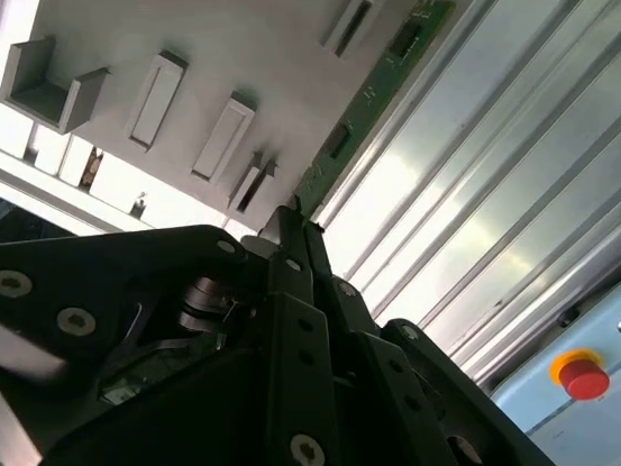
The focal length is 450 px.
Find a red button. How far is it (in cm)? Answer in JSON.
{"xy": [584, 380], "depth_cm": 31.4}
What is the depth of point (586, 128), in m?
0.278
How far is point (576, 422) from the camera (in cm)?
36.8
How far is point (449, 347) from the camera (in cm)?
37.3
